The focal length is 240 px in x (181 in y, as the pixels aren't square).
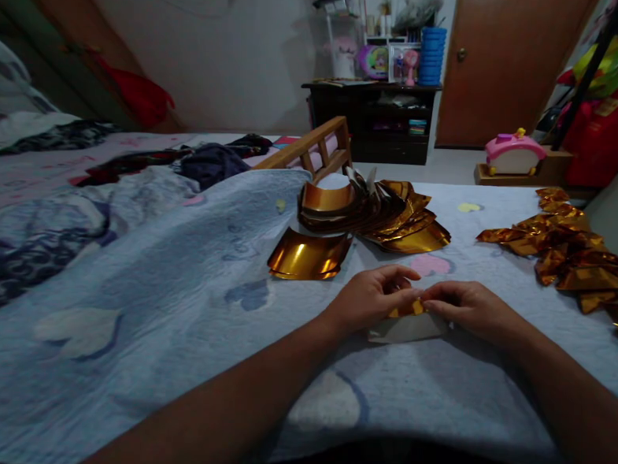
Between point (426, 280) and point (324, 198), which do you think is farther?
point (324, 198)

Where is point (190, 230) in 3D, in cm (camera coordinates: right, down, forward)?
(-17.9, -0.5, 48.5)

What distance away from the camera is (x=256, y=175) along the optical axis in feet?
1.994

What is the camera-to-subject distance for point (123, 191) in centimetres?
62.4

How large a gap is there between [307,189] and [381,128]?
170.3 centimetres

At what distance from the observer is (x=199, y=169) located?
26.18 inches

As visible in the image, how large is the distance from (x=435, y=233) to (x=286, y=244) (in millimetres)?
263

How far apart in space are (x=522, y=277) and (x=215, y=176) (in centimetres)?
67.9

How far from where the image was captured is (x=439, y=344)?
276 mm

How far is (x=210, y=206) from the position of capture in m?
0.514

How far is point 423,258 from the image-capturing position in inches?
15.48

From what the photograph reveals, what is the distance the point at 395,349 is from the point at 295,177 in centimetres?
60.5

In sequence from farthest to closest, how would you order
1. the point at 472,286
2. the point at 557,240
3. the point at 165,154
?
1. the point at 165,154
2. the point at 557,240
3. the point at 472,286

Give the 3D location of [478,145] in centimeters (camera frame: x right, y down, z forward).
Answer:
(152.2, -108.1, 187.5)

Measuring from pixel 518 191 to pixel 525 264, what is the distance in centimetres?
30.8

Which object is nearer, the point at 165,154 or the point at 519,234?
the point at 519,234

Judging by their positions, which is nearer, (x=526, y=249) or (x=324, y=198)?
(x=526, y=249)

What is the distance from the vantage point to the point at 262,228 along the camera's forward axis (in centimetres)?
65.1

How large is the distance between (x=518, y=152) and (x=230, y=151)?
1.078m

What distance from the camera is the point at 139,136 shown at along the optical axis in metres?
1.588

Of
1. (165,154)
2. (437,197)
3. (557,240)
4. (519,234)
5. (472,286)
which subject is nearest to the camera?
(472,286)

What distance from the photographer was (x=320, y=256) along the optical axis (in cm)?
42.1

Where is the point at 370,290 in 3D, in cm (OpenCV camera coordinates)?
(7.1, 9.0, 28.2)
